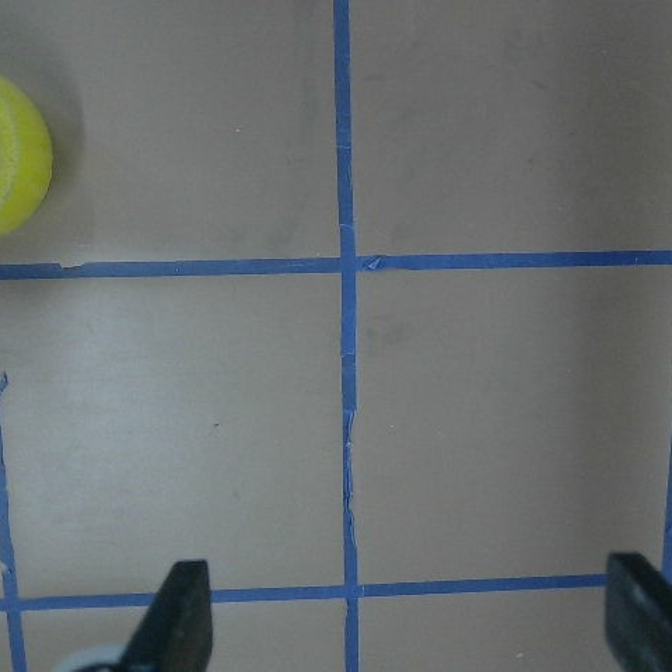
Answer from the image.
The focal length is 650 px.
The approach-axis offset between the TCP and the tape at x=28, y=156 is 23.8 cm.
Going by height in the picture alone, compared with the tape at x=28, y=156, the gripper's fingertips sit lower.
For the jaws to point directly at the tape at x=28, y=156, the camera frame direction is up.
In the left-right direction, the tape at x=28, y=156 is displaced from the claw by 20.5 cm left.
